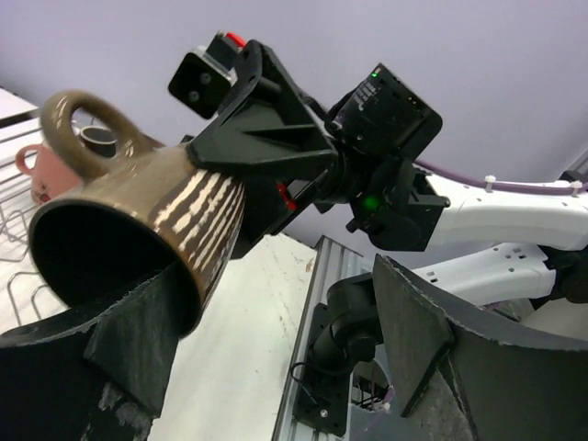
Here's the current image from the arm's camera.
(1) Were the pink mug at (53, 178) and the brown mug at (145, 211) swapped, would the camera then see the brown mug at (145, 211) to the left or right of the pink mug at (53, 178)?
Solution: Left
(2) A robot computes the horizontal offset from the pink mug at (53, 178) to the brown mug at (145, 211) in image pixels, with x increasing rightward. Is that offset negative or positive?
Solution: Positive
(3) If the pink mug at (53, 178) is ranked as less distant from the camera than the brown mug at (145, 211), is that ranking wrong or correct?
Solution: Wrong
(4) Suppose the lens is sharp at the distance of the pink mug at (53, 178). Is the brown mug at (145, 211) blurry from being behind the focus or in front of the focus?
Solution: In front of the focus
